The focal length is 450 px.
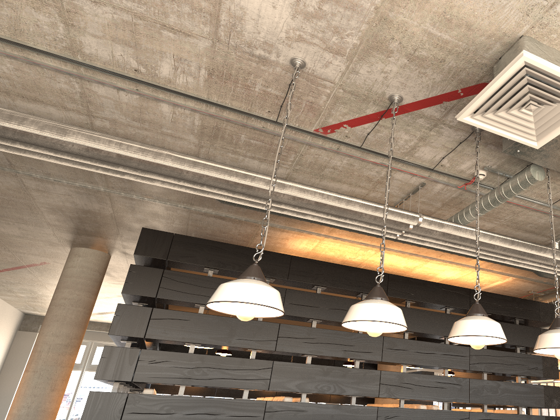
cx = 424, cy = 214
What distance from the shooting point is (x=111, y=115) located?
344cm

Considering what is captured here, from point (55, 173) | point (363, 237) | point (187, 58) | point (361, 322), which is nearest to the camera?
point (361, 322)

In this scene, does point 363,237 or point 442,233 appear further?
point 363,237

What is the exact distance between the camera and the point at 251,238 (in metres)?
5.81

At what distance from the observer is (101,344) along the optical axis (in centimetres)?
1286

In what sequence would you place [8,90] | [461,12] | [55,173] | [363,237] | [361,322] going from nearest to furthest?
[461,12] → [361,322] → [8,90] → [55,173] → [363,237]

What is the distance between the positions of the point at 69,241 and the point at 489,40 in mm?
6522

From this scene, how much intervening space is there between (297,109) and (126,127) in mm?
1476

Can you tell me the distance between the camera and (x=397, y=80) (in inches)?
116

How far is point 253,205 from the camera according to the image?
3.93 meters

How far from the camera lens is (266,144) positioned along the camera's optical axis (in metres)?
3.71

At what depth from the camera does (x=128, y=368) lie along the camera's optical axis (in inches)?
164

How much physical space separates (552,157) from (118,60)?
2928mm

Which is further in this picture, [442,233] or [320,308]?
[320,308]

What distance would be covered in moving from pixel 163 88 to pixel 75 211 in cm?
319

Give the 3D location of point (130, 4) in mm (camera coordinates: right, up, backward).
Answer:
(-1598, 1139, -2469)

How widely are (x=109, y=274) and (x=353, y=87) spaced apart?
23.2 ft

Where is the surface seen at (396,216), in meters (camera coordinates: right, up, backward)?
(-0.25, -0.02, -3.99)

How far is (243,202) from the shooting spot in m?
3.89

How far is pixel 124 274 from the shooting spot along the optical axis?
775cm

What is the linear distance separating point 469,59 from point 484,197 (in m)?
1.53

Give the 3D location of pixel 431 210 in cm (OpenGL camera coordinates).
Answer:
(7, 4, -478)

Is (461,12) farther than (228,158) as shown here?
No
